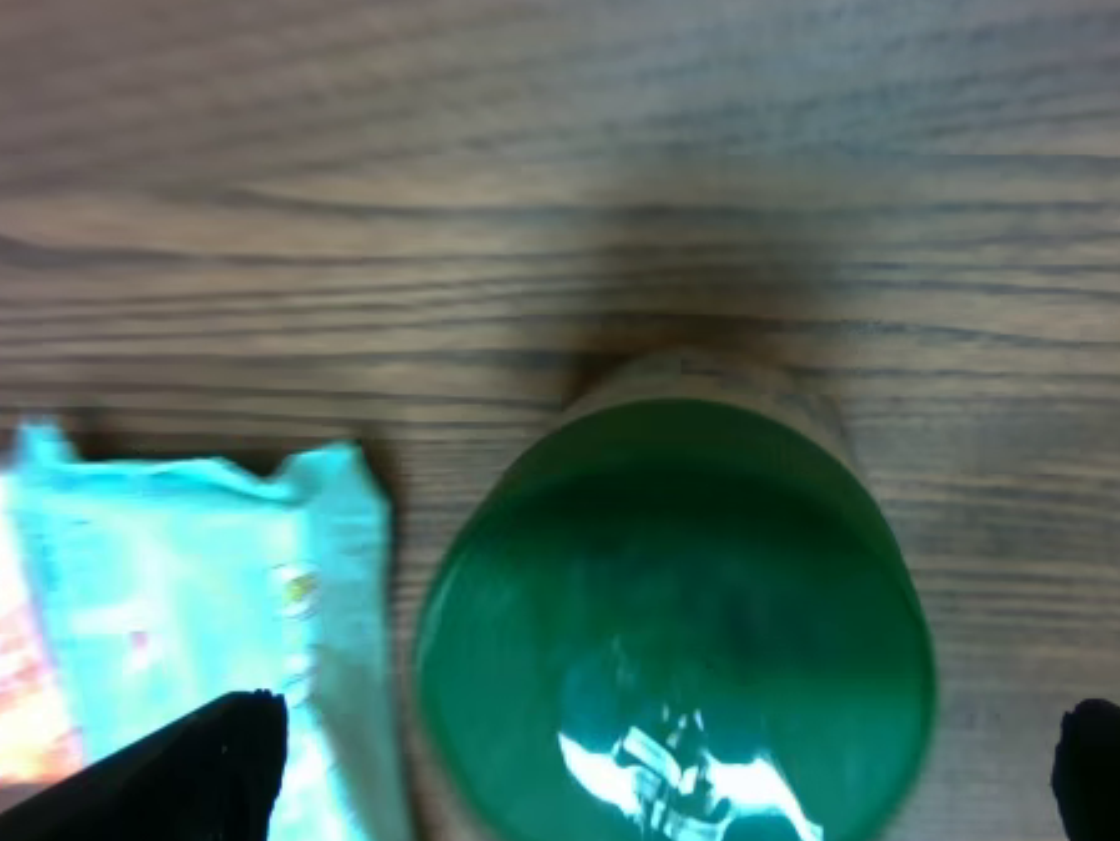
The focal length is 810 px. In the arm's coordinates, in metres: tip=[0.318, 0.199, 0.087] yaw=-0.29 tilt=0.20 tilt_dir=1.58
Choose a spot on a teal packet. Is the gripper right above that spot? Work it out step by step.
Teal packet: at (208, 567)
Going straight down, the gripper lands at: (674, 714)
Gap right in the picture ≈ -0.100 m
Gap up in the picture ≈ -0.009 m, ignoring height (the point only appears above the landing spot because of the viewpoint)
Picture right, in the arm's axes = (cos(yaw), sin(yaw)) = (cos(-0.29), sin(-0.29)) = (0.958, -0.286)
Picture up, in the arm's axes = (-sin(yaw), cos(yaw)) = (0.286, 0.958)
Move = gap right × picture right + gap up × picture up = -0.100 × (0.958, -0.286) + (-0.009) × (0.286, 0.958) = (-0.098, 0.020) m
Goal = tip + move = (0.318, 0.199) + (-0.098, 0.020) = (0.220, 0.219) m
Distance to move = √((-0.098)² + 0.020²) = 0.100 m
Lined up (within 0.02 m)? 0.100 ≥ 0.02, so no
